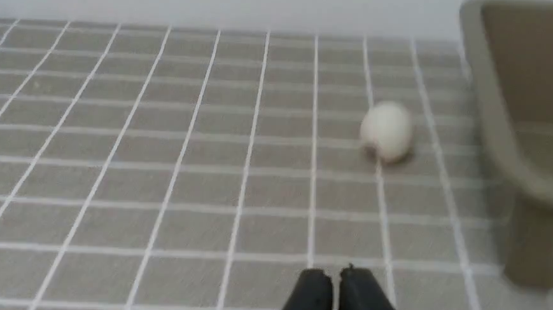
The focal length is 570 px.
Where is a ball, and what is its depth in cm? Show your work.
Position in the image: (385, 130)
Edge pixels: (386, 101), (386, 163)
Size in pixels = 163 - 101 = 62 px
Actual size ~ 4.6 cm
Distance from the camera = focal length * actual size / size in pixels = 570 * 4.6 / 62 = 42.3 cm
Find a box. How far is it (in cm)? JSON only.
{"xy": [496, 122], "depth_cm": 30.8}
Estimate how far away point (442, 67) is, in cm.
55.0
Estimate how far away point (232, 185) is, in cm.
38.4
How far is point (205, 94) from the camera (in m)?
0.47
